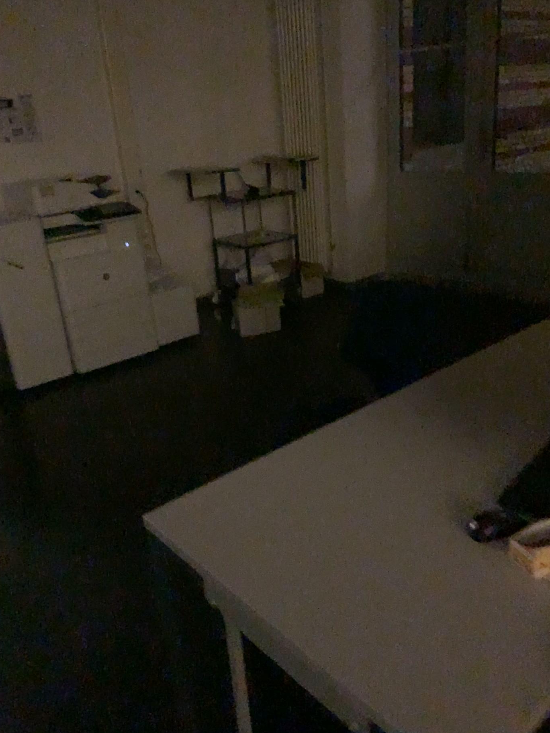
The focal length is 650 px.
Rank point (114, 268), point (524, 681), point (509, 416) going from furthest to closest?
point (114, 268)
point (509, 416)
point (524, 681)

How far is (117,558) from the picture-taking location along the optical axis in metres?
2.37

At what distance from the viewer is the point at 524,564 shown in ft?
3.62

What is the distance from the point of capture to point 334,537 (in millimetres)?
1219

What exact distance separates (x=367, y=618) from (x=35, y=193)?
3.59 metres

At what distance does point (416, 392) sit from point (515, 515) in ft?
2.04

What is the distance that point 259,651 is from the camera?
1.35 metres

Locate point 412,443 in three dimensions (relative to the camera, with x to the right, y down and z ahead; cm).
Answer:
(32, 18, 152)

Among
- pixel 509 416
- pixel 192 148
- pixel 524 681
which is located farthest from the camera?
pixel 192 148

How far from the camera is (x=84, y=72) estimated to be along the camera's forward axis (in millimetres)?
4401

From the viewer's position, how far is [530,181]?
4.50 m

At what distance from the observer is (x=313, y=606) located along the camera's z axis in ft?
3.48

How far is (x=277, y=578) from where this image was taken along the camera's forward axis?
3.69 ft

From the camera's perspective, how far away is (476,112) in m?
4.60

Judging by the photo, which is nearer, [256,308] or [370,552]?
[370,552]

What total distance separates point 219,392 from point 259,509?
92.5 inches

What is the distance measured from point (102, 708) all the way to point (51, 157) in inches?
144

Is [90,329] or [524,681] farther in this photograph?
[90,329]

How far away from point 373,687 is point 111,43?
15.2ft

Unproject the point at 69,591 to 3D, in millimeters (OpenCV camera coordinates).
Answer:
(-702, 767, 2227)

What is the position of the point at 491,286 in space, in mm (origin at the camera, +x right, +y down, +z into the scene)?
(1632, -601, 4873)

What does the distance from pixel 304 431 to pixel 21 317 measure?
216 centimetres
